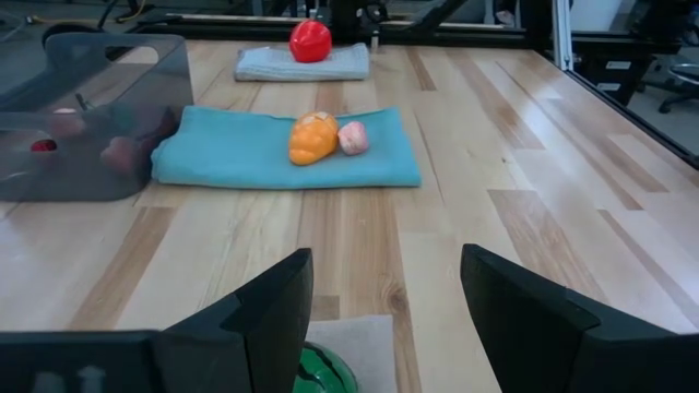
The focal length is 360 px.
Prompt: Against the teal cloth located at column 226, row 149, is the toy watermelon located at column 323, row 376 down or up in the picture?
Response: down

Prompt: quick depth q: does the teal cloth located at column 226, row 149 need to go farther from the cam or closer to the cam to get to the toy watermelon located at column 323, row 376?
Response: closer

Prompt: Toward which side of the image, left or right, must the teal cloth located at column 226, row 149 move to be horizontally centred?
Response: right

Prompt: Do the jaws appear to the left of the toy watermelon located at column 323, row 376? True or false?
Response: false

